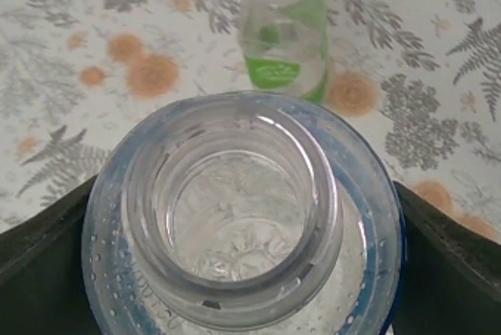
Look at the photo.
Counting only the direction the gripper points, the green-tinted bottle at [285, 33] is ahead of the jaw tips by 7.8 in.
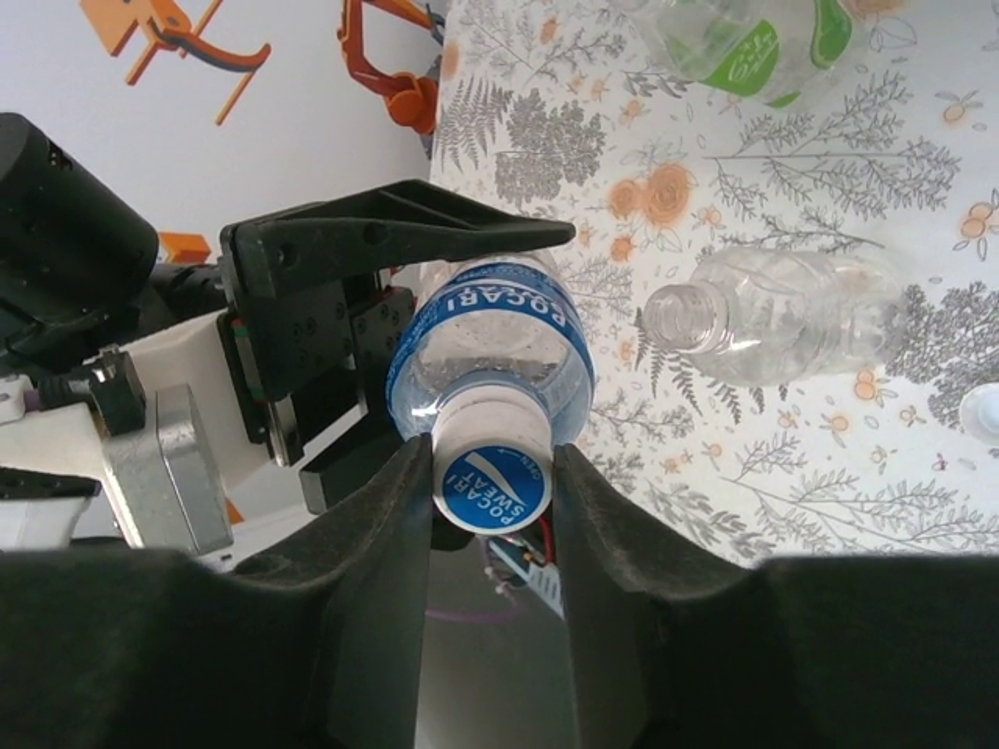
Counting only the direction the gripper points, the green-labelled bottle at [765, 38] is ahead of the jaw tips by 9.0 in.
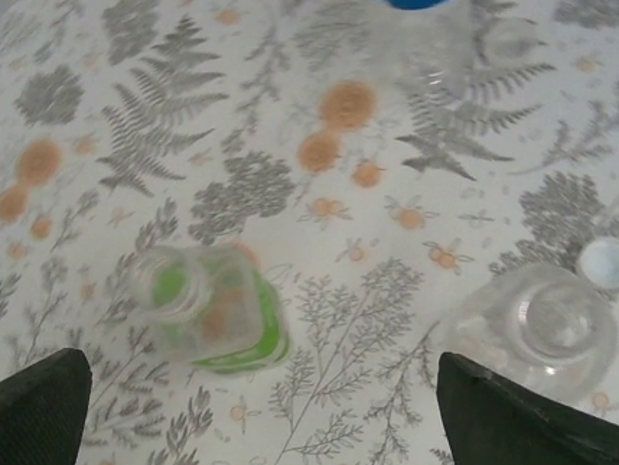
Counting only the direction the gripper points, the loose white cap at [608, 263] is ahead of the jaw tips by 6.0 in.
